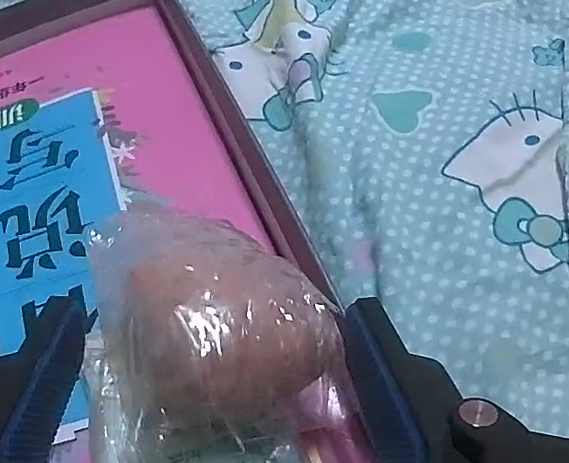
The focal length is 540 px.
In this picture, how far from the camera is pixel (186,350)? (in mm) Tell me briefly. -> Estimated at 103 mm.
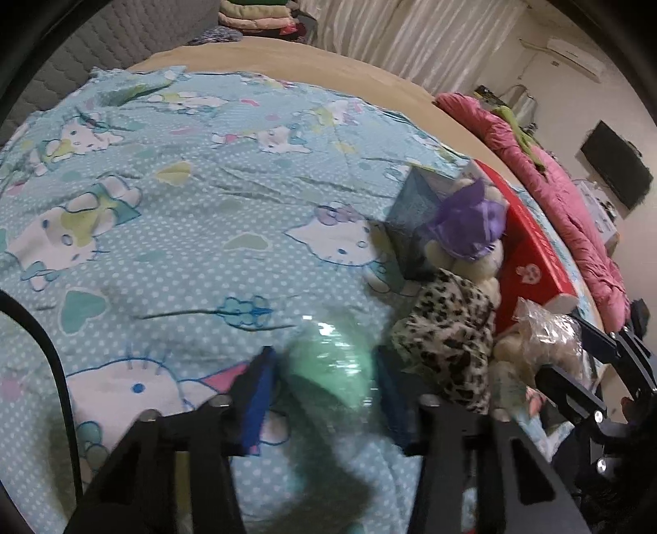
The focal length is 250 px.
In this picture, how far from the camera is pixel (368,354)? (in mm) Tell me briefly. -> Estimated at 109 mm.
